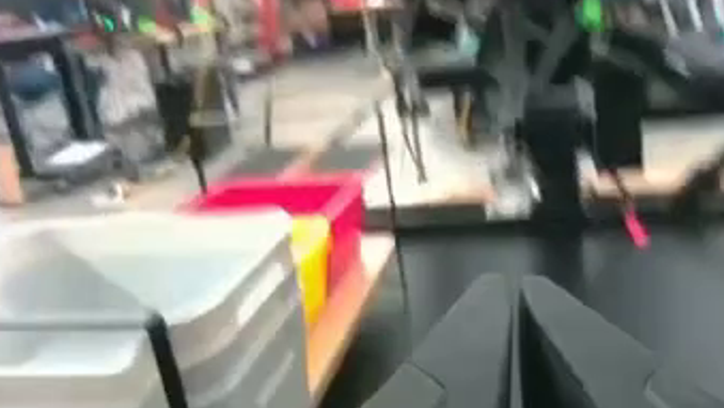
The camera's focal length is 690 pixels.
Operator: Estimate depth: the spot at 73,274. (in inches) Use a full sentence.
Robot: The camera is separated from the spot at 73,274 by 19.7 in.
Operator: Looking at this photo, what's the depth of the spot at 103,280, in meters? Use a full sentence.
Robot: The camera is separated from the spot at 103,280 by 0.501 m.
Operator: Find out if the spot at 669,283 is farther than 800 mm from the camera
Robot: nope
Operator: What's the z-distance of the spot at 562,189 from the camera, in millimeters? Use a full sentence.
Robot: Looking through the camera, the spot at 562,189 is about 714 mm away.
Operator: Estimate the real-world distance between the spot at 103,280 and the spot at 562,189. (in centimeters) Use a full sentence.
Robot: The distance from the spot at 103,280 to the spot at 562,189 is 44.8 cm.
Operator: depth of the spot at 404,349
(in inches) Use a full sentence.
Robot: Seen from the camera, the spot at 404,349 lies at a depth of 21.3 in.
